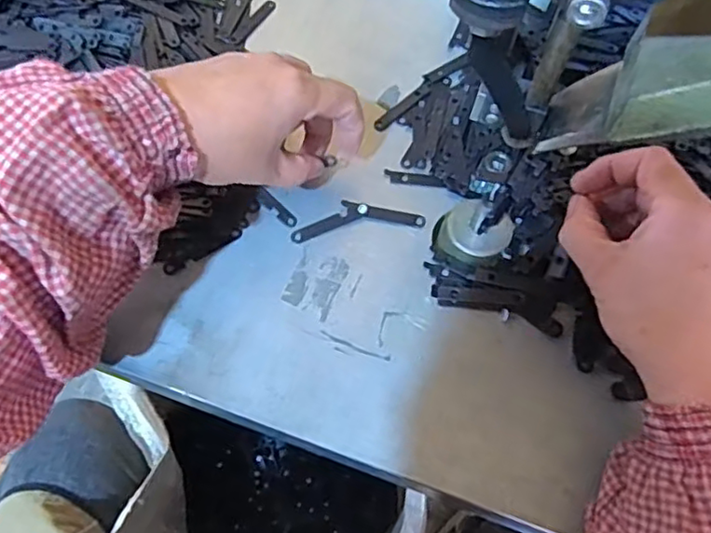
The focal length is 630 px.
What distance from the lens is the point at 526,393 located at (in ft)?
1.170

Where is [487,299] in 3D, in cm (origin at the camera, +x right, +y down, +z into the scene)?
(7.9, 2.0, 37.6)

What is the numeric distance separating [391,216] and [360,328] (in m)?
0.079

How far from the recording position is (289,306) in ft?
1.224

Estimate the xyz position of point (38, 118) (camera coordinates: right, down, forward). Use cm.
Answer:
(-13.2, -6.2, 25.8)

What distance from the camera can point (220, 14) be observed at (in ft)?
1.521

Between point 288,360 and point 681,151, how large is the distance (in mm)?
282

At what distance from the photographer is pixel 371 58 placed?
1.502 feet

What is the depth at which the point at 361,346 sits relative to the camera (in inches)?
14.41

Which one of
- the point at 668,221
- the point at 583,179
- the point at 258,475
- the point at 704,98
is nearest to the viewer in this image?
the point at 704,98

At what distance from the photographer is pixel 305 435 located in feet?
1.132

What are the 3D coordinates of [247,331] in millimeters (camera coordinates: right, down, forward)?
(-63, 38, 365)

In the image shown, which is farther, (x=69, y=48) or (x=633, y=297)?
(x=69, y=48)

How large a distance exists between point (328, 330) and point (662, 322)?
0.575ft

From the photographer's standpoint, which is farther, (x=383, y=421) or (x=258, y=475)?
(x=258, y=475)

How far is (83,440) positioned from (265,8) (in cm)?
44.4

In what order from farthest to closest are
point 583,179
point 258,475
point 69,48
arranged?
point 258,475 → point 69,48 → point 583,179

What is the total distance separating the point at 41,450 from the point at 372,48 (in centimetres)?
48.0

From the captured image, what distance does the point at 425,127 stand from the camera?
1.412 feet

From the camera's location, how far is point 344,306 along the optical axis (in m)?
0.376

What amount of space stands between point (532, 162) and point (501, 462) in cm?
18.8

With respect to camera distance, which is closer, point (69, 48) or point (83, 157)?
point (83, 157)

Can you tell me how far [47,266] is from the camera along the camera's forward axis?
0.268 metres
